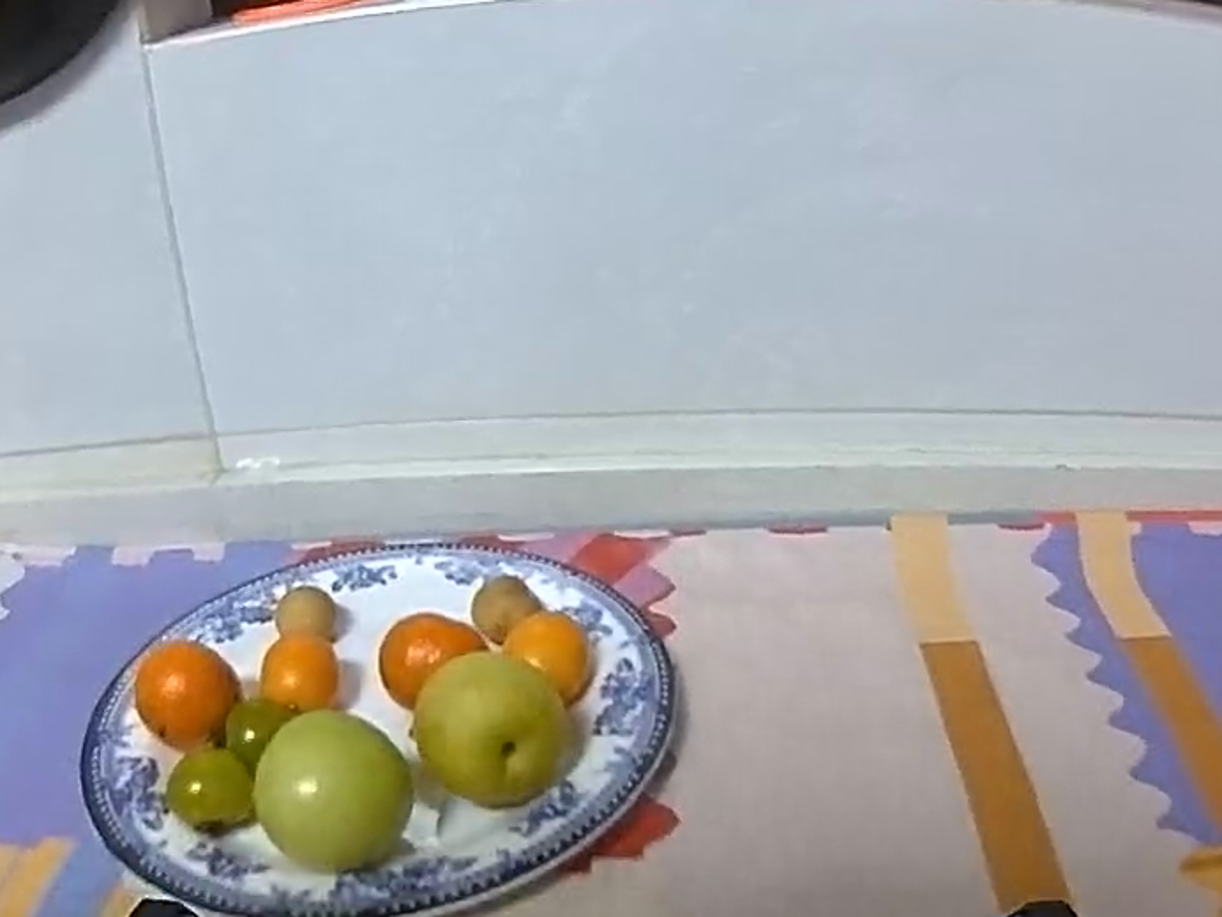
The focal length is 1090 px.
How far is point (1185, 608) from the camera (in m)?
0.426
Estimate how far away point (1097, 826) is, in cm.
32.9
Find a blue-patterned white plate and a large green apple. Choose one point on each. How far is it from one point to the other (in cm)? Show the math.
Blue-patterned white plate: at (463, 856), depth ≈ 32.6 cm
Large green apple: at (493, 721), depth ≈ 33.5 cm
Offset across the image ≈ 4.2 cm
Depth offset = 33.5 - 32.6 = 0.9 cm
Straight-line distance = sqrt(offset across the image^2 + depth offset^2) = sqrt(4.2^2 + 0.9^2) = 4.3 cm
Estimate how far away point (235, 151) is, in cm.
41.6
